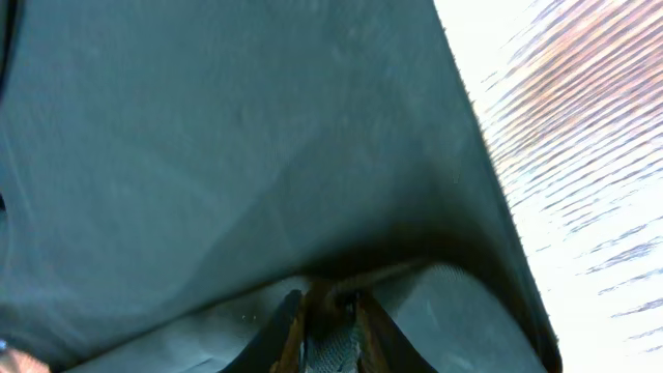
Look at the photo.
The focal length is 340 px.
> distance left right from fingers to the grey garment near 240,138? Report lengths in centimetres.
left 4.6
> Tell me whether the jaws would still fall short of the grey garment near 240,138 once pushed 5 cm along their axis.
Yes
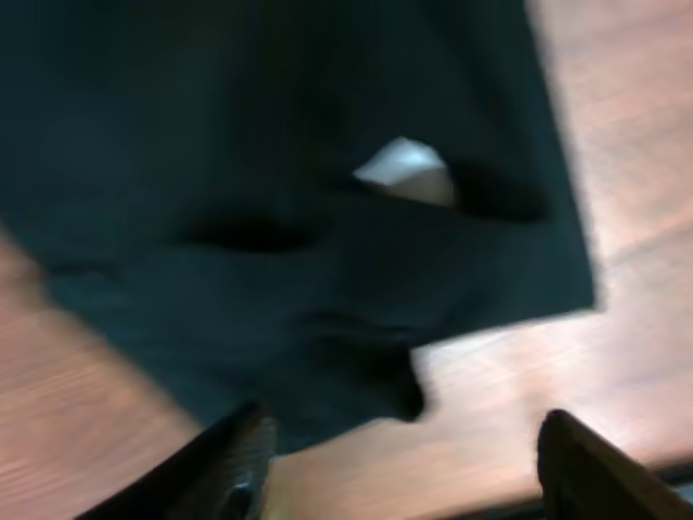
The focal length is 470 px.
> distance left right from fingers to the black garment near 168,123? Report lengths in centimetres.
left 10.0
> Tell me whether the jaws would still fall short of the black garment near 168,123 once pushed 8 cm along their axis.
Yes
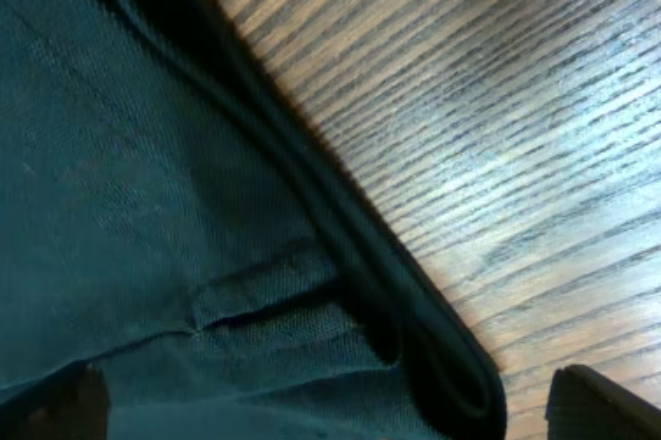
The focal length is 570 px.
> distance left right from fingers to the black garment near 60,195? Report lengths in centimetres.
left 6.7
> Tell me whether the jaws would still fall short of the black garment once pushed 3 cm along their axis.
Yes
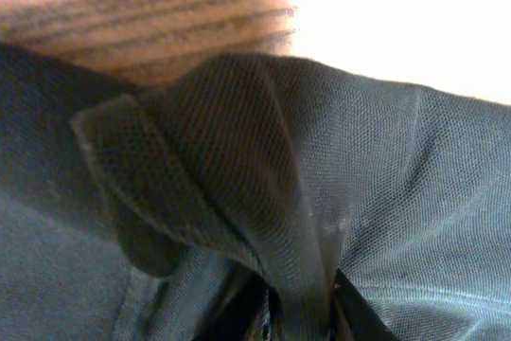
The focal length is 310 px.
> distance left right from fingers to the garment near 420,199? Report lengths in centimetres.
right 4.3
